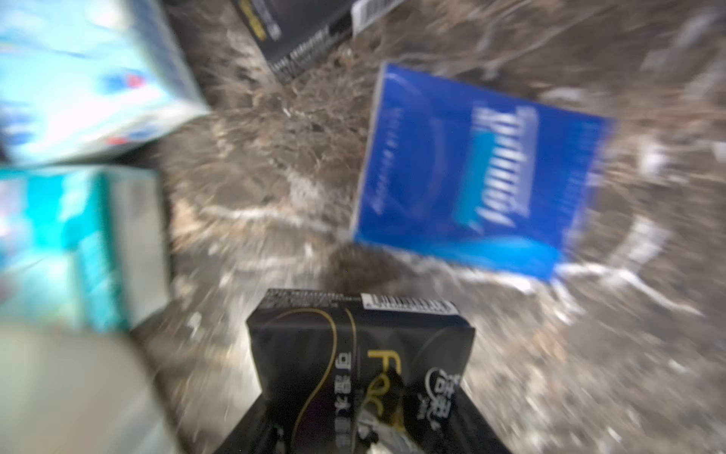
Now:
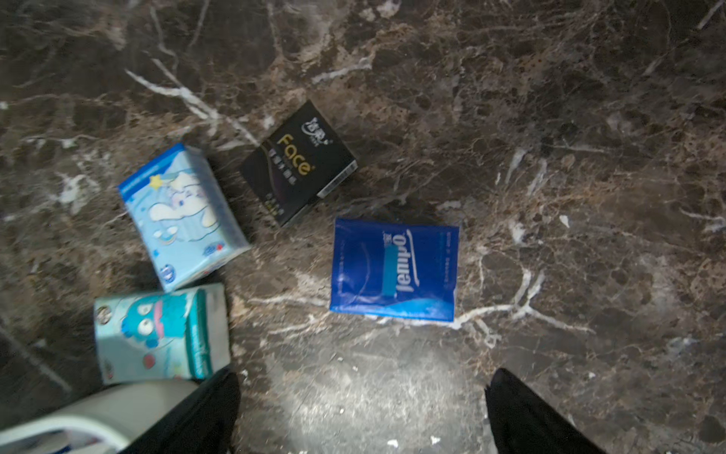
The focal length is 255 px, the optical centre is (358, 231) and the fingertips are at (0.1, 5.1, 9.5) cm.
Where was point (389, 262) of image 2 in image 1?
[476, 163]
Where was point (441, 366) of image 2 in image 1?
[489, 338]
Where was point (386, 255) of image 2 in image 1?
[473, 150]
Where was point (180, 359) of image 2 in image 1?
[61, 295]
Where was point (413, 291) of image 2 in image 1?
[507, 223]
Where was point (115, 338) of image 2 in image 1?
out of view
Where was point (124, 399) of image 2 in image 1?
out of view
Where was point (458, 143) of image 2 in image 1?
out of view
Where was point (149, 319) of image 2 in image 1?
out of view
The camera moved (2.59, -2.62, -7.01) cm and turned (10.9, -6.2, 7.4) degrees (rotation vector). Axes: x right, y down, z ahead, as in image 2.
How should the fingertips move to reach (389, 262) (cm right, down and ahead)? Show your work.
Match in image 1: (476, 163)
Lens distortion: small
Without the rotation = (476, 163) rotated by (-10.9, 6.2, -7.4) degrees = (499, 194)
Disparity in x = 499 − 389 = 110 px
Pixels from centre = 499 − 358 = 141 px
Depth = (focal length × move right − pixels from centre × move ahead) ÷ disparity = (255 × 2.59 − 141 × (-7.01)) ÷ 110 = (660.45 − (-988.41)) ÷ 110 = 1648.86 ÷ 110 = 15.0 cm
Right of the camera = (x − centre x) × depth ÷ focal length = (389 − 358) × 15.0 ÷ 255 = 1.8 cm
Down from the camera = (y − centre y) × depth ÷ focal length = (262 − 231) × 15.0 ÷ 255 = 1.8 cm
Offset = (right, down, depth) − fingertips = (1.8, 1.8, 15.0) − (0.1, 5.1, 9.5) = (1.7, -3.3, 5.5) cm
Is that point where the fingertips would close? no
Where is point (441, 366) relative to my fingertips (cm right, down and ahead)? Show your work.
Match in image 1: (489, 338)
Lens distortion: small
Without the rotation = (489, 338) rotated by (-10.9, 6.2, -7.4) degrees = (562, 387)
Disparity in x = 562 − 441 = 121 px
Pixels from centre = 562 − 358 = 204 px
Depth = (focal length × move right − pixels from centre × move ahead) ÷ disparity = (255 × 2.59 − 204 × (-7.01)) ÷ 121 = (660.45 − (-1430.04)) ÷ 121 = 2090.49 ÷ 121 = 17.3 cm
Right of the camera ≈ 5.6 cm
Down from the camera ≈ 8.5 cm
Offset = (right, down, depth) − fingertips = (5.6, 8.5, 17.3) − (0.1, 5.1, 9.5) = (5.5, 3.4, 7.8) cm
Is that point where the fingertips would close? no
